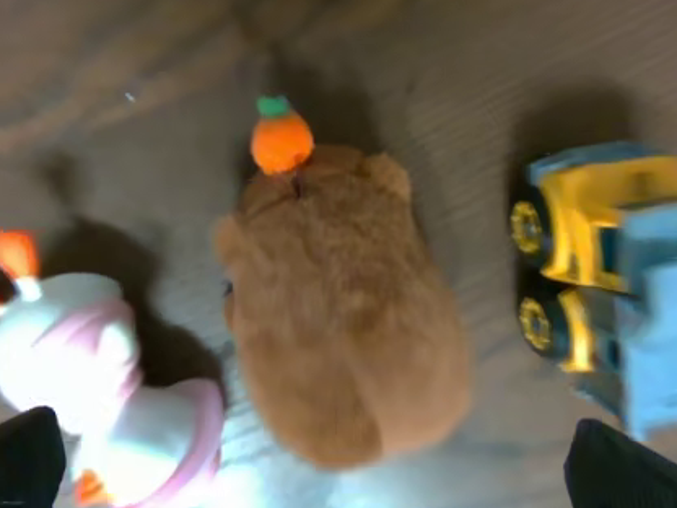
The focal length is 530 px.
> If every pixel's x is replaced by image width minus x, does the yellow-and-blue toy truck then sit to the right or left of the white-and-pink toy?
Left.
> From the camera's angle, does the yellow-and-blue toy truck head right if it's pushed away from the white-and-pink toy?
Yes.
